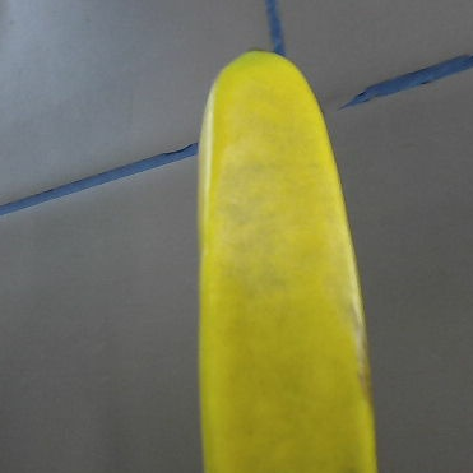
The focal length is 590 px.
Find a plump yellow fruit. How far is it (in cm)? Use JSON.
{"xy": [287, 409], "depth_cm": 10.9}
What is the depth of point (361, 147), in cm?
38.3
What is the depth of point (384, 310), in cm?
35.7
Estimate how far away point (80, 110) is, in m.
0.519
